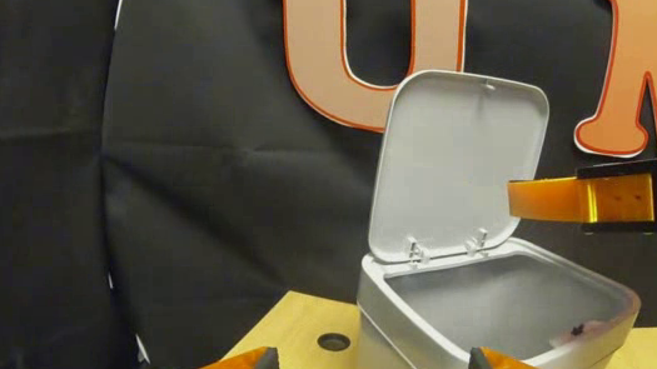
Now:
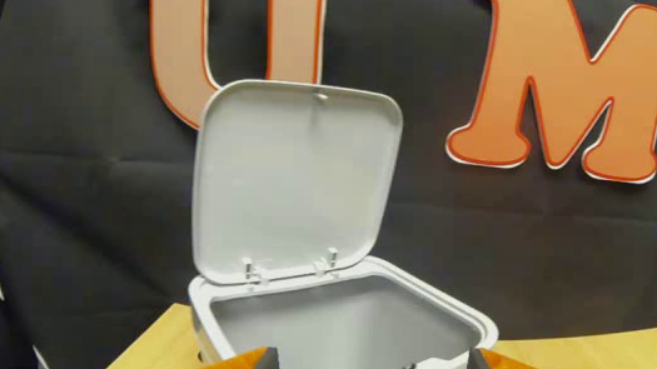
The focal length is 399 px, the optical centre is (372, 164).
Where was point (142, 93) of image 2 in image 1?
[274, 85]
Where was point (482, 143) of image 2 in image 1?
[606, 133]
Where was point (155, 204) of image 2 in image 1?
[288, 192]
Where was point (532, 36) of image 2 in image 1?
[648, 35]
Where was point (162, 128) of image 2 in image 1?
[297, 119]
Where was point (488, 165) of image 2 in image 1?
[611, 155]
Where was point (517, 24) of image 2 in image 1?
[634, 23]
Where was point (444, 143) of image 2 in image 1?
[573, 133]
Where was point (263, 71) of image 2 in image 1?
[410, 66]
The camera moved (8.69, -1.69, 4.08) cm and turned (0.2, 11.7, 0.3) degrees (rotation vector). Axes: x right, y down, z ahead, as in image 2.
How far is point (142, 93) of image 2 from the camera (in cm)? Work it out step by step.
Match in image 1: (274, 85)
Lens distortion: too large to triangulate
Depth by eye: about 58.4 cm
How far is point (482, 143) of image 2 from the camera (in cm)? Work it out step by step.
Match in image 1: (606, 133)
Lens distortion: too large to triangulate
Depth by eye: about 57.6 cm
